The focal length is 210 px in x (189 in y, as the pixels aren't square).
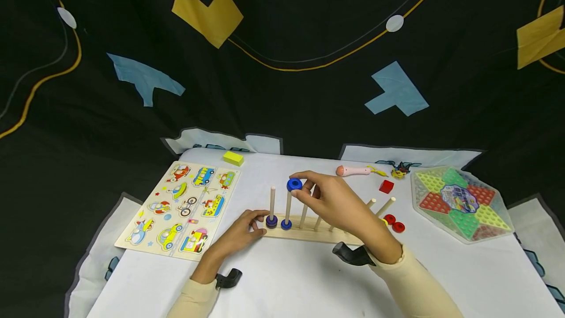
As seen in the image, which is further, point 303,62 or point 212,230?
point 212,230

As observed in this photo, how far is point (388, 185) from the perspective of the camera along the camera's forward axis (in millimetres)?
651

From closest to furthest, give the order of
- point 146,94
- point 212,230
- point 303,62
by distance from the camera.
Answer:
point 303,62 < point 146,94 < point 212,230

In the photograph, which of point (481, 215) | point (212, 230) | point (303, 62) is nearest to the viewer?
point (303, 62)

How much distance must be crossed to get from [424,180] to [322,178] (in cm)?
50.2

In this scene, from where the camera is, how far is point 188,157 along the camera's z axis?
720mm

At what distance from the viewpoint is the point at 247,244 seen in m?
0.488

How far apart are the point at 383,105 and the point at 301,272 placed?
1.572 ft

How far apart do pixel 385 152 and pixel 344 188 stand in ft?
1.438

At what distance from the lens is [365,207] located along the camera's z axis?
0.319 m

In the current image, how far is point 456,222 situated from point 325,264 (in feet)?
1.286

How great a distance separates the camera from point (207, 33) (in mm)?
414

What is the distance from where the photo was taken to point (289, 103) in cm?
53.8

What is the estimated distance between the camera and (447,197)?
63.5 cm

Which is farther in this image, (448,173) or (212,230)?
(448,173)

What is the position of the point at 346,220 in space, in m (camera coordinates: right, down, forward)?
(0.084, 0.100, 0.310)

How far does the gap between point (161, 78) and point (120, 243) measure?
0.448m

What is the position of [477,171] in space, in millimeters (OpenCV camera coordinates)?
(612, 47, 696)

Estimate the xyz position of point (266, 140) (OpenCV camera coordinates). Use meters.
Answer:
(-0.070, -0.064, 0.691)

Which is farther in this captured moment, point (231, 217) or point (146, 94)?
point (231, 217)

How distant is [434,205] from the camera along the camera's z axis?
621mm

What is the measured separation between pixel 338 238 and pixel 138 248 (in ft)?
1.586

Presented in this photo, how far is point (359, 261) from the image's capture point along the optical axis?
346 mm
